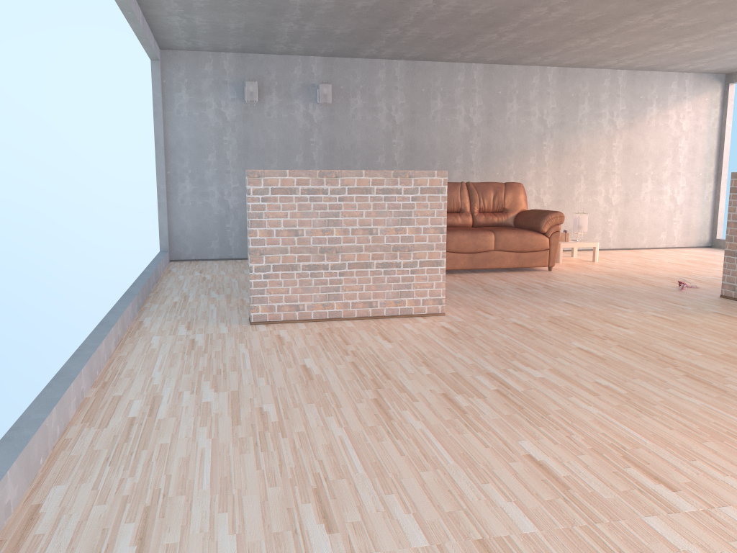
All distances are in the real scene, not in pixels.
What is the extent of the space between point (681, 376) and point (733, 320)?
1669 millimetres

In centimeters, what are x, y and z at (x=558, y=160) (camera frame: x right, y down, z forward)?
(259, -157, 869)

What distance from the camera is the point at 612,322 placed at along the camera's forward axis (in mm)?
4508

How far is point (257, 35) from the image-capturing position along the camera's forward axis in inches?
262

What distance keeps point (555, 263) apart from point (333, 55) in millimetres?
3670

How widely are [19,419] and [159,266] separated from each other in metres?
4.35

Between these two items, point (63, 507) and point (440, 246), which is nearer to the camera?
point (63, 507)

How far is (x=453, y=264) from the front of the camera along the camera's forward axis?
22.0 feet

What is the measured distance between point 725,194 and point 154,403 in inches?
355

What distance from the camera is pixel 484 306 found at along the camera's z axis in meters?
5.06

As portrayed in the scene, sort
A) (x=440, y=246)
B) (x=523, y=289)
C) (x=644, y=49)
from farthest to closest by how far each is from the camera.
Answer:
1. (x=644, y=49)
2. (x=523, y=289)
3. (x=440, y=246)

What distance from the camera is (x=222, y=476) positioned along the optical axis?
217 cm

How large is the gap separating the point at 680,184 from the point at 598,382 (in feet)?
23.3

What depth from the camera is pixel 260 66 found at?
301 inches

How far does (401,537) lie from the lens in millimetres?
1798

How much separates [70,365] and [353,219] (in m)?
2.12

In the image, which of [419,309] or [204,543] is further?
[419,309]

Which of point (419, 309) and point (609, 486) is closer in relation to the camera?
point (609, 486)

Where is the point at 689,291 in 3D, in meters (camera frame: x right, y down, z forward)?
(2.88, 0.14, 5.72)

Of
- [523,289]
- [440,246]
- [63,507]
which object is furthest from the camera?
[523,289]

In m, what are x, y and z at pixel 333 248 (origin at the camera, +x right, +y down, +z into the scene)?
(-0.24, -0.19, 4.46)

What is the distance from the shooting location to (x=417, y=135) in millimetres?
8199

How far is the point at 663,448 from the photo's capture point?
94.4 inches
